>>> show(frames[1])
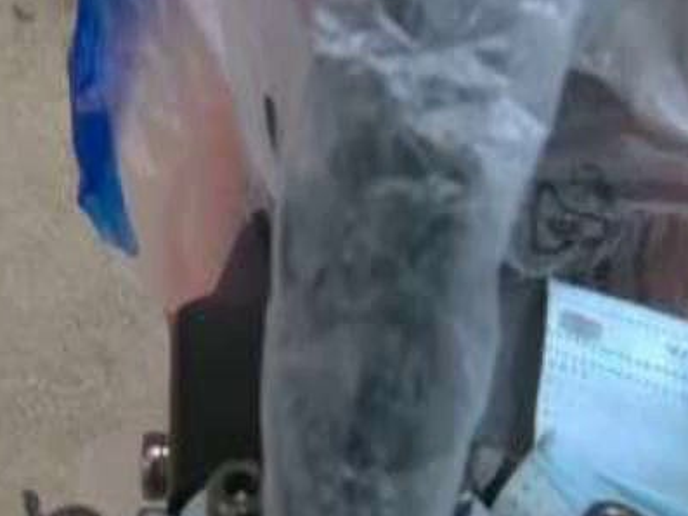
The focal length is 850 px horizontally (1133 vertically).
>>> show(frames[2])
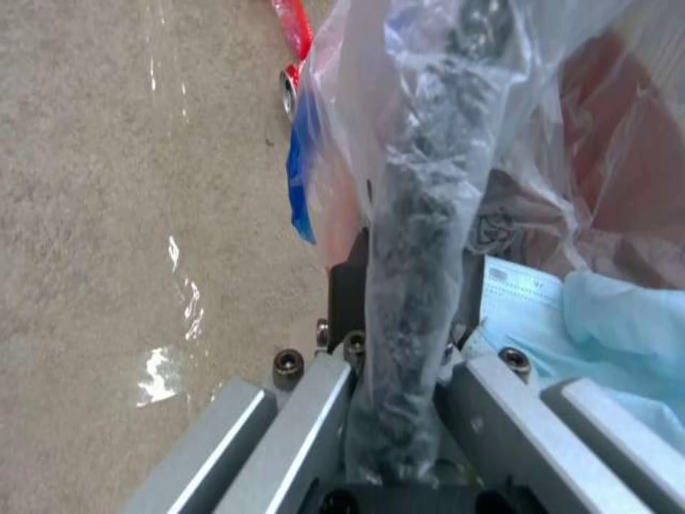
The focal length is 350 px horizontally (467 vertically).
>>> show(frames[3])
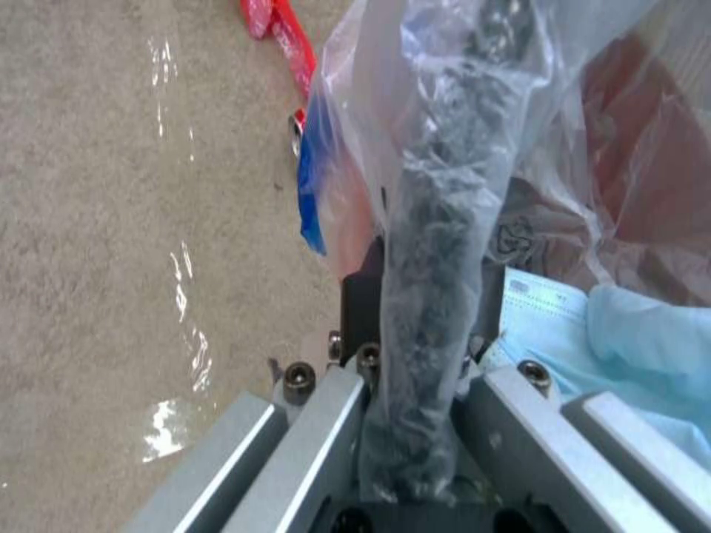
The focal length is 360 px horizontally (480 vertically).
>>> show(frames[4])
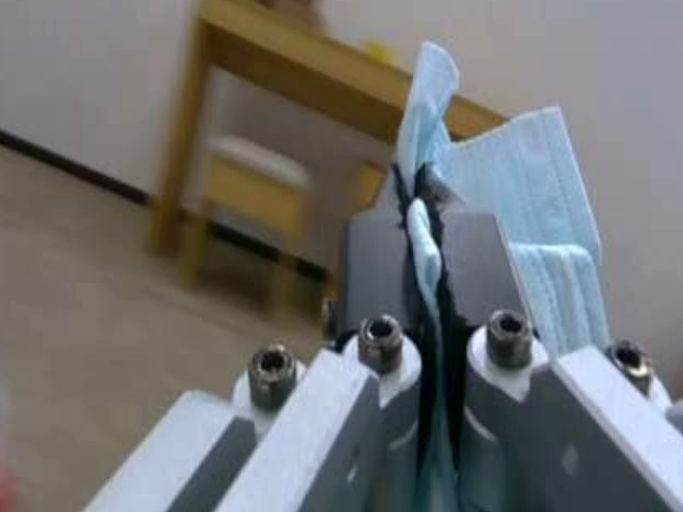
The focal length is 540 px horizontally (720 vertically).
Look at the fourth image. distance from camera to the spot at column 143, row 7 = 89 inches.
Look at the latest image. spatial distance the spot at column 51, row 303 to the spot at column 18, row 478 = 23 inches.
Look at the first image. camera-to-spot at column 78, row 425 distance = 17 inches.
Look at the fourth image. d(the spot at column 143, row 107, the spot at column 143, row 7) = 13 inches.
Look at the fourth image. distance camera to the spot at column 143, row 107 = 92 inches.
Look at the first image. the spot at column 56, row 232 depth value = 17 inches.
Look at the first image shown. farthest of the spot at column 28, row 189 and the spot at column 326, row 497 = The spot at column 28, row 189.
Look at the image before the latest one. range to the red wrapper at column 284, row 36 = 20 inches.
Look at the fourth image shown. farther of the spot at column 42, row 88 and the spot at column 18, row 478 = The spot at column 42, row 88.
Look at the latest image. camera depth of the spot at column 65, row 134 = 94 inches.
